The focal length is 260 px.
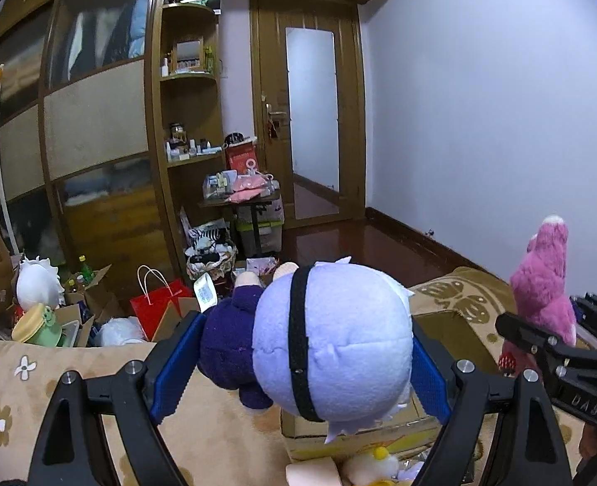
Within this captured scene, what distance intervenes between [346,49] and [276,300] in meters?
2.28

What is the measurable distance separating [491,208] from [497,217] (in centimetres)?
6.0

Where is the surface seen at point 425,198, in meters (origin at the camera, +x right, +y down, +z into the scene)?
(0.870, -0.307, 1.582)

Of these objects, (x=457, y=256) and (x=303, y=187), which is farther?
(x=303, y=187)

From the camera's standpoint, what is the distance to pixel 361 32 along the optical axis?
1605mm

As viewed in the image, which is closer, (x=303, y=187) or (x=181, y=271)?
(x=181, y=271)

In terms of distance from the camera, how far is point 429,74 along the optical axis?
47.77 inches

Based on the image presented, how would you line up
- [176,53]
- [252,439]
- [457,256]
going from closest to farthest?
[252,439], [176,53], [457,256]

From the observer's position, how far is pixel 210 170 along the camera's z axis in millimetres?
1370

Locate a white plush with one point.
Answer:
(37, 284)

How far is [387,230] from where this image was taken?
2051 millimetres

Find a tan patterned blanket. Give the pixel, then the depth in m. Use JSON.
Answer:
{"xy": [220, 438], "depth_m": 0.258}

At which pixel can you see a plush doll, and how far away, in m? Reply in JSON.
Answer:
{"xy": [332, 342], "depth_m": 0.075}

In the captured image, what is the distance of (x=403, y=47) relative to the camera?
1306 mm

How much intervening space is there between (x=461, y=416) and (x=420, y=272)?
5.232ft

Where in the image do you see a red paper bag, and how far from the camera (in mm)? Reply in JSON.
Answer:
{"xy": [157, 305], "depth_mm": 773}

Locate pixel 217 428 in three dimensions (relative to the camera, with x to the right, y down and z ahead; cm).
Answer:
(-11.2, 25.5, 27.3)

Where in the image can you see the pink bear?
(546,288)

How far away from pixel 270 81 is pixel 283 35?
0.42 metres

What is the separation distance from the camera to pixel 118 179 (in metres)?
1.10

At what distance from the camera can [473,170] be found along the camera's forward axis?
1149mm

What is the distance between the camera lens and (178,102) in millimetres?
1171
